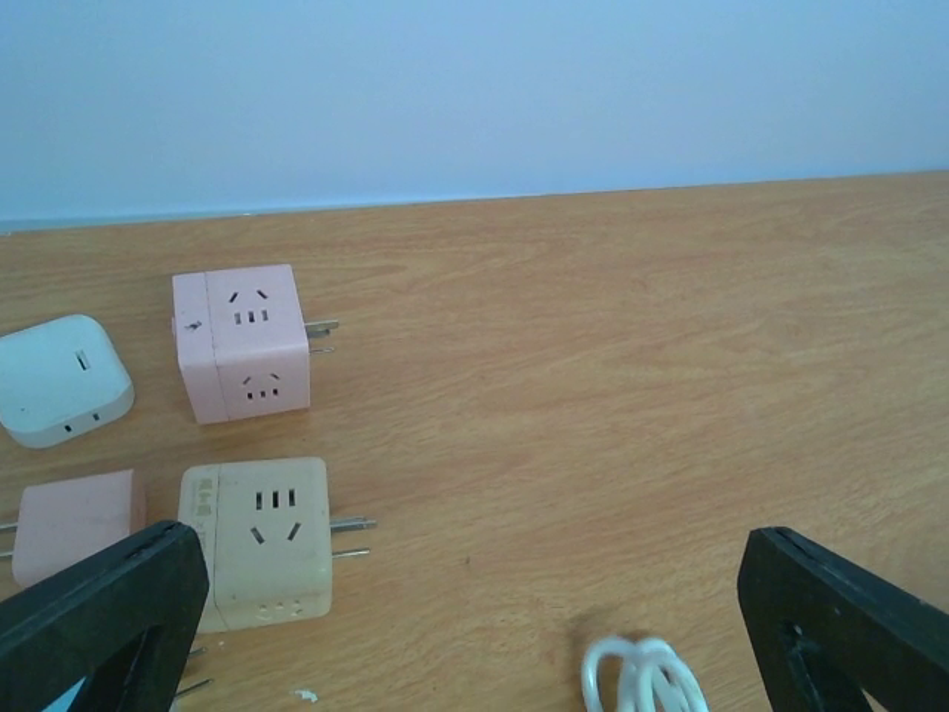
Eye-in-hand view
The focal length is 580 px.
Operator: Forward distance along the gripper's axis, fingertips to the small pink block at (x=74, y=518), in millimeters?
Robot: about 113 millimeters
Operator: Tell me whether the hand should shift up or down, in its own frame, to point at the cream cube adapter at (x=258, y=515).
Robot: down
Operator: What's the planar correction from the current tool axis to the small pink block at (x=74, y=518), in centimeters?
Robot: left by 16.9 centimeters, down by 9.7 centimeters
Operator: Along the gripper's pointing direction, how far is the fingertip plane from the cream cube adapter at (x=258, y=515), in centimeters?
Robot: about 10.5 centimeters
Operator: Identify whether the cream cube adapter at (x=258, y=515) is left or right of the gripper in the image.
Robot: left
